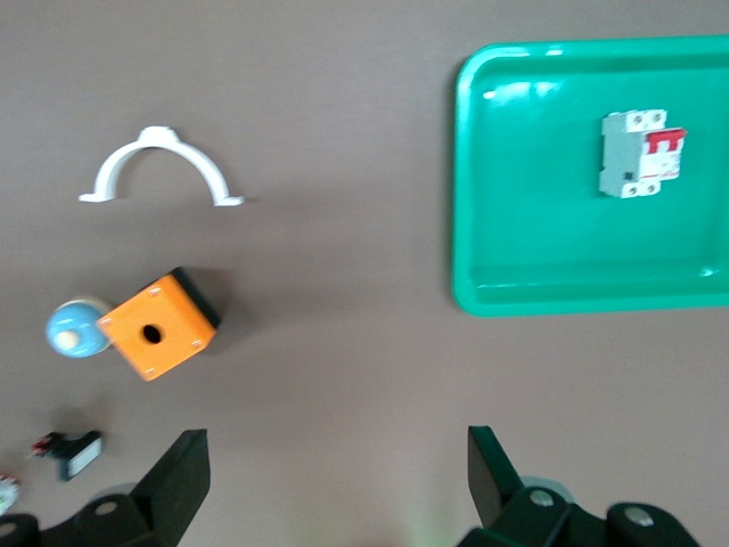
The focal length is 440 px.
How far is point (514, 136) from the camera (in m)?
0.439
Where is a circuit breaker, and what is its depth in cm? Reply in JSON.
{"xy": [639, 154], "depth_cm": 39.0}
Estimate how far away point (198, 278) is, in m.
0.472
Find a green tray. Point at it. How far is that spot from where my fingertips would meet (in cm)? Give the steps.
Where the fingertips would meet: pixel (338, 435), depth: about 16.4 cm
Green tray: pixel (500, 228), depth: about 46.7 cm
Forward = object depth - fingertip depth = 46.7 - 16.4 = 30.3 cm
Right of the fingertips: about 15.2 cm
Down from the fingertips: about -10.9 cm
Total distance = sqrt(forward^2 + right^2 + down^2) = sqrt(30.3^2 + 15.2^2 + (-10.9)^2) = 35.6 cm
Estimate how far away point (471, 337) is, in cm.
50.6
